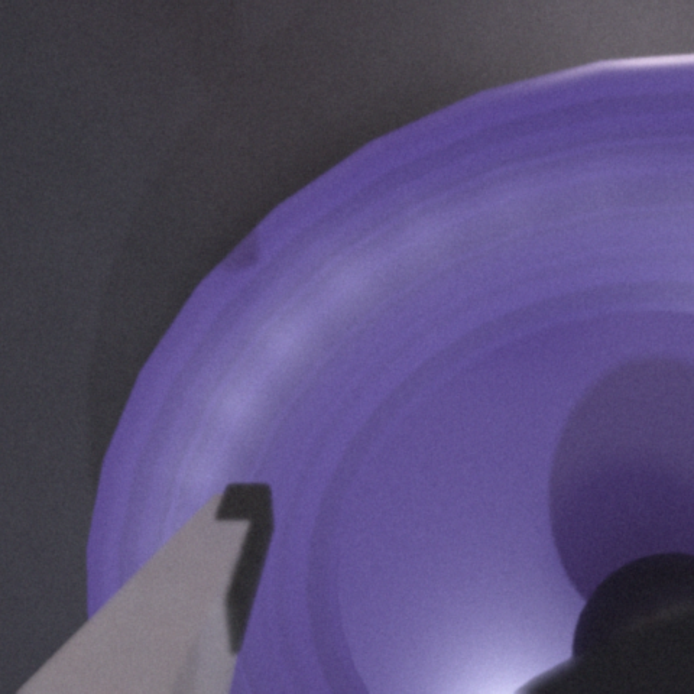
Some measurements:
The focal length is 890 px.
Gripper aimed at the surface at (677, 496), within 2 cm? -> No.
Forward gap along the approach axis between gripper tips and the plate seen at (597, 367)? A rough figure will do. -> Close to 4 cm.
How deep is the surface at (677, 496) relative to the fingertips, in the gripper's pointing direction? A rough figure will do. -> It's 4 cm.
